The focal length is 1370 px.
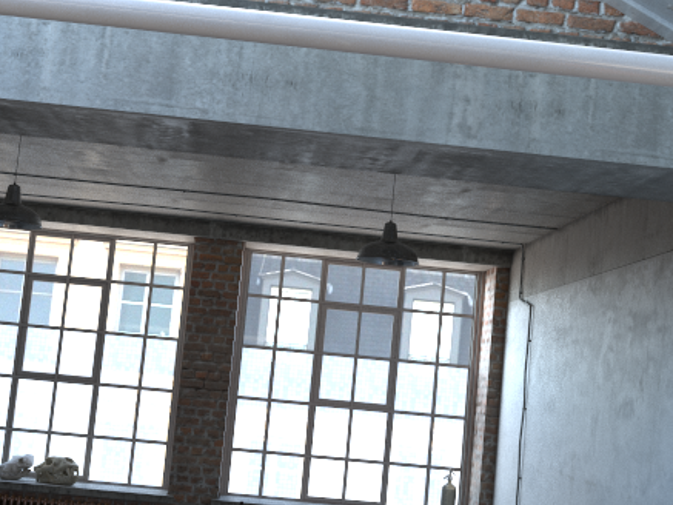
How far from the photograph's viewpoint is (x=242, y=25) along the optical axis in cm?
393

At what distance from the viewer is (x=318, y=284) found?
16.2 m

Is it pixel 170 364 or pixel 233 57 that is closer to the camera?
pixel 233 57

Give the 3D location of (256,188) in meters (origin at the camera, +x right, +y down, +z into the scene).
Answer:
(-0.74, -0.59, 12.63)

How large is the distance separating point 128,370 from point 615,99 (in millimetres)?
9789

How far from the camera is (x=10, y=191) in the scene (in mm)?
10612

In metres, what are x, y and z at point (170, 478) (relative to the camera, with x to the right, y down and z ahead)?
(-1.83, 2.48, 15.13)

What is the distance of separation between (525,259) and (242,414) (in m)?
3.85

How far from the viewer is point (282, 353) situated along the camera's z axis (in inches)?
636

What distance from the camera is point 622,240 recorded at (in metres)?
11.0

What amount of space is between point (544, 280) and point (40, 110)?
7.52m

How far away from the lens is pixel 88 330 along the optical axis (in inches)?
629

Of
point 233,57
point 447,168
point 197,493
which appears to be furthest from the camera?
point 197,493

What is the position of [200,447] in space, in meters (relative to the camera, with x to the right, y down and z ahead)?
(-1.50, 2.15, 15.19)

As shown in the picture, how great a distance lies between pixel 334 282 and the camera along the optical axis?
16.3 m

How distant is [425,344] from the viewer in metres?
16.3

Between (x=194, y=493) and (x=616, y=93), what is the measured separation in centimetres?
911

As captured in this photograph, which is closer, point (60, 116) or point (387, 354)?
point (60, 116)

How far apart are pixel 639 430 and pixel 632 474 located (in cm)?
36

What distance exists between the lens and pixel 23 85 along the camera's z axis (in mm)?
7069

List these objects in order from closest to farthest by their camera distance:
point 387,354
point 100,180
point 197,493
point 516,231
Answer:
point 100,180, point 516,231, point 197,493, point 387,354

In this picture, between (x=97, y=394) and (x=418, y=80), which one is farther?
(x=97, y=394)

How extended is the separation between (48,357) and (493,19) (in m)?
9.84
